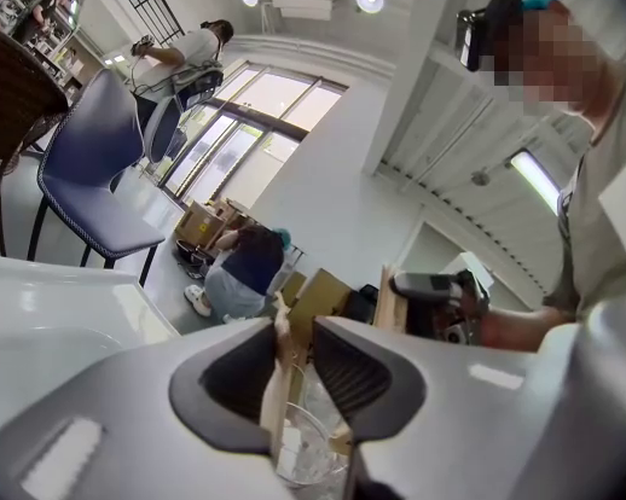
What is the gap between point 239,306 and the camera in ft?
3.217

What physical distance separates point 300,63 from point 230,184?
356.1 cm

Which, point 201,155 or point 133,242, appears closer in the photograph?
point 133,242

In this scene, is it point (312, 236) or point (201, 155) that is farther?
point (201, 155)

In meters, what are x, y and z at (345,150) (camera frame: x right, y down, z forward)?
(0.566, -1.674, 2.811)

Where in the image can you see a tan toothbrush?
[277,371]

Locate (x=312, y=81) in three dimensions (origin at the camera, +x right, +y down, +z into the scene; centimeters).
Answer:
(6.5, -401.2, 332.8)

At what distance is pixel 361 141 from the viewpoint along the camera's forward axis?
2806mm

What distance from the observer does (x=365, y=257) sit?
2.621 m

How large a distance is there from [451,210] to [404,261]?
1.154 m

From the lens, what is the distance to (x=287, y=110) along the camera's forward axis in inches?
126.63

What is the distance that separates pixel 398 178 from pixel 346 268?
162.9cm

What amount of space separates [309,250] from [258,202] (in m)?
1.143

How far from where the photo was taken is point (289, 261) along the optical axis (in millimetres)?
2402

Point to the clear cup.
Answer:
[309,448]

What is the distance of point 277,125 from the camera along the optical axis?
123.49 inches

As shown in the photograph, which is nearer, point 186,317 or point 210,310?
point 186,317

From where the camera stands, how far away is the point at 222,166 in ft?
10.529

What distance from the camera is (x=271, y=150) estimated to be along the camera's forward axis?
10.370 feet
